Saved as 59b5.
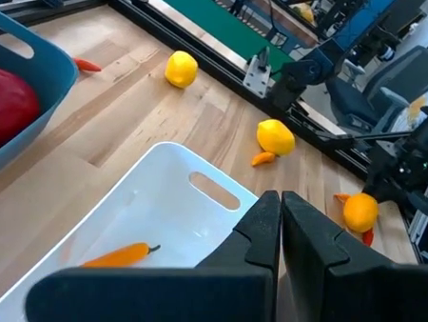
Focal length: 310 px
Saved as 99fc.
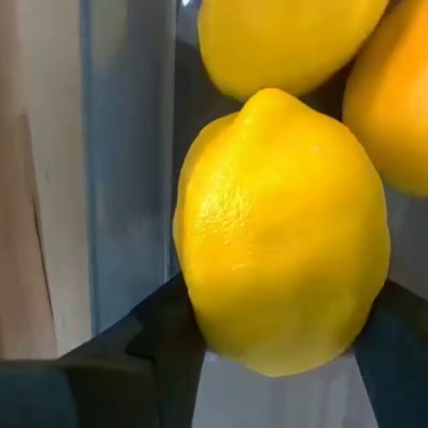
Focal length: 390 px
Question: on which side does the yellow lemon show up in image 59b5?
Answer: right

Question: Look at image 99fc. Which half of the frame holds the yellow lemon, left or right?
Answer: right

